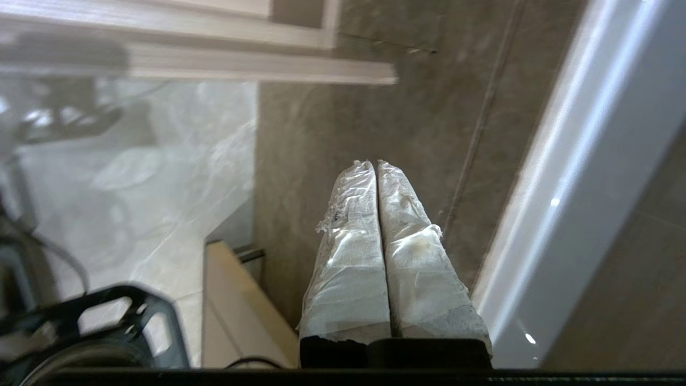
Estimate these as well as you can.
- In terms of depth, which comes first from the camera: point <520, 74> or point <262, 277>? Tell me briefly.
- Depth-wise, of point <520, 74> and point <262, 277>, the nearer is point <520, 74>.
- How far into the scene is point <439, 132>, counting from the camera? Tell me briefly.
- The camera depth at point <439, 132> is 0.423 metres.
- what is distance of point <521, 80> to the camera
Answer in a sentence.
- The distance between the camera and point <521, 80> comes out to 0.341 metres.
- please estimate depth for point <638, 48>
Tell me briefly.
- Looking through the camera, point <638, 48> is about 0.335 metres away.
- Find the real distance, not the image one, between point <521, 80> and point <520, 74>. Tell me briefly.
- The 3D distance between point <521, 80> and point <520, 74> comes to 0.006 metres.
